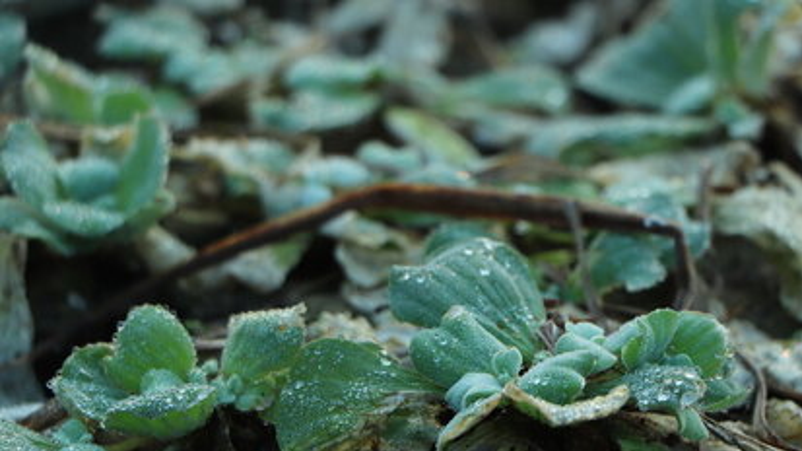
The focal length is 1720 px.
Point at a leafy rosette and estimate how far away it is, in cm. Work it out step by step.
Pixel: (138, 380)
Edge pixels: (51, 381), (214, 387)
Span in pixels = √((214 - 51)² + (387 - 381)²) = 163 px
Physical span ≈ 4.9 cm
Distance = focal length · physical span / span in pixels = 1720 · 4.9 / 163 = 51.7 cm
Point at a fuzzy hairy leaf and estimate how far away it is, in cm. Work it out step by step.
Pixel: (336, 393)
Edge pixels: (276, 426), (395, 362)
Span in pixels = √((395 - 276)² + (426 - 362)²) = 135 px
Physical span ≈ 4.0 cm
Distance = focal length · physical span / span in pixels = 1720 · 4.0 / 135 = 51.0 cm
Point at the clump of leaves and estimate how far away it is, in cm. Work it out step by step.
Pixel: (505, 358)
Edge pixels: (296, 362), (727, 350)
Span in pixels = √((727 - 296)² + (362 - 350)²) = 431 px
Physical span ≈ 12.8 cm
Distance = focal length · physical span / span in pixels = 1720 · 12.8 / 431 = 51.1 cm
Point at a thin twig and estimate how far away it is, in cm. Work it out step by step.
Pixel: (389, 201)
Edge pixels: (16, 358), (674, 224)
Span in pixels = √((674 - 16)² + (358 - 224)²) = 672 px
Physical span ≈ 24.7 cm
Distance = focal length · physical span / span in pixels = 1720 · 24.7 / 672 = 63.2 cm
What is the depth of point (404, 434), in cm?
51.8
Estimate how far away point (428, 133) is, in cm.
76.2
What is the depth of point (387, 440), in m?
0.517
